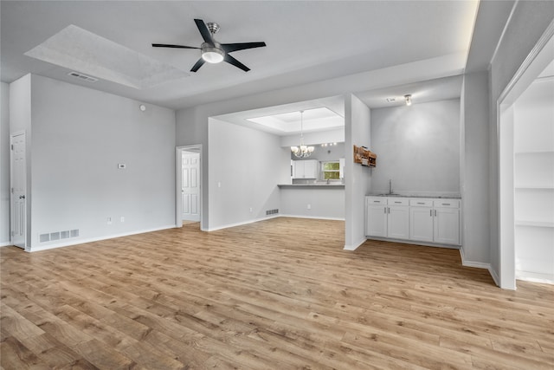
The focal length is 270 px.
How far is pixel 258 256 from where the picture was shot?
4.34 m

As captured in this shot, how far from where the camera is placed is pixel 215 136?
22.0 feet

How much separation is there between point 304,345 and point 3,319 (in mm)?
2593

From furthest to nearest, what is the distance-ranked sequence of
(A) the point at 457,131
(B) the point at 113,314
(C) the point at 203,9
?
(A) the point at 457,131
(C) the point at 203,9
(B) the point at 113,314

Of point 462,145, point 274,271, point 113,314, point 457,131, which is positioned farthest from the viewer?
point 457,131

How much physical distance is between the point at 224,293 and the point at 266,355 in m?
1.15

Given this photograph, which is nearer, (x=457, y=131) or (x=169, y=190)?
(x=457, y=131)

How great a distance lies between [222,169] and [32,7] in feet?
14.6

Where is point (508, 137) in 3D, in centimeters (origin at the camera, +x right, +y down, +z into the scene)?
(255, -52, 297)

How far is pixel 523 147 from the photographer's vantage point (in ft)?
10.6

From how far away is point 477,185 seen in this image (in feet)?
12.4

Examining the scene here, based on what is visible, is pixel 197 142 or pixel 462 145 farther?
pixel 197 142

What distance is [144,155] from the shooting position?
6465 mm

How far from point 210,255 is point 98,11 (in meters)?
3.47

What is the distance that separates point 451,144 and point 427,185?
907mm

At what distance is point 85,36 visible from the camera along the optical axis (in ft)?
14.3

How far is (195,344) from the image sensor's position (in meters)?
1.97

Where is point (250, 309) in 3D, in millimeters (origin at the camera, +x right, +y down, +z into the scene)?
(-244, 1154, 2506)

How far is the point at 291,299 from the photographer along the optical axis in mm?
2723

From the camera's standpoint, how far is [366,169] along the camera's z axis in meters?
5.70

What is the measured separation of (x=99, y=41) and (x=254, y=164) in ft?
15.2

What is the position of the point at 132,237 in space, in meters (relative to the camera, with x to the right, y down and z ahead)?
(-3.09, 1.12, 5.76)
